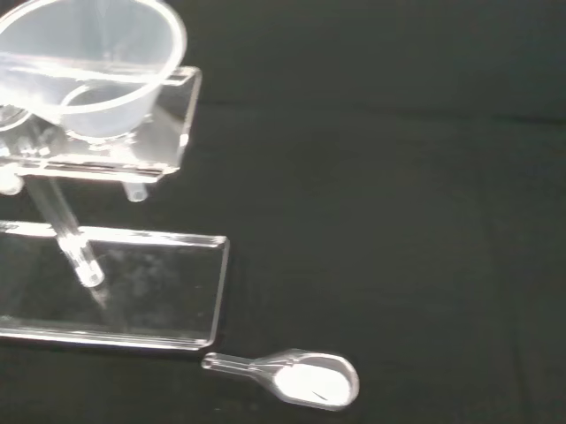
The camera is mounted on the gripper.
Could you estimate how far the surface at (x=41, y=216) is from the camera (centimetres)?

around 46.6 cm

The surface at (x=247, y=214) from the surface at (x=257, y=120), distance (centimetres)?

around 11.9 cm

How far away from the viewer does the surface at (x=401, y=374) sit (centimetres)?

around 38.8 cm

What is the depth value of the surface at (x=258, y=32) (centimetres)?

around 63.3 cm

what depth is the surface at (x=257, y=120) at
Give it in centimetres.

around 54.4 cm

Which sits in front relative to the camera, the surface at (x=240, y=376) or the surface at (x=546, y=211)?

the surface at (x=240, y=376)

